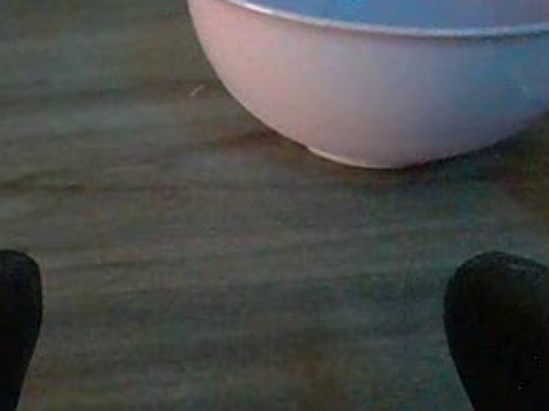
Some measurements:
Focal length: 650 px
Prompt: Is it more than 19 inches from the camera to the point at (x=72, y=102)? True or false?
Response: False

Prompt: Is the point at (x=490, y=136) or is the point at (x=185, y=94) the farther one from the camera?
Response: The point at (x=185, y=94)

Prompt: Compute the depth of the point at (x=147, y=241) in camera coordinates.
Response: Approximately 7.3 inches

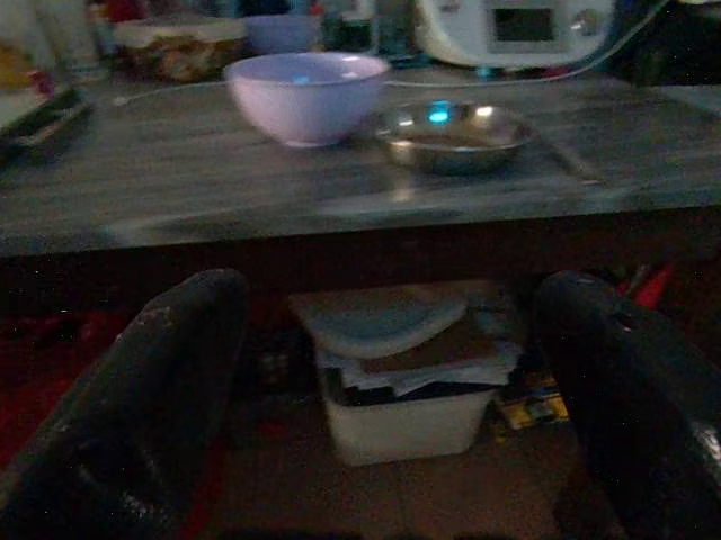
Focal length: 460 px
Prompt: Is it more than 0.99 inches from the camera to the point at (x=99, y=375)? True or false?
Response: True

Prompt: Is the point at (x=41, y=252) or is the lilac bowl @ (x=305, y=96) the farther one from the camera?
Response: The lilac bowl @ (x=305, y=96)

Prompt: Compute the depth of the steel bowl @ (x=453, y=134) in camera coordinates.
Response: Approximately 16.0 inches

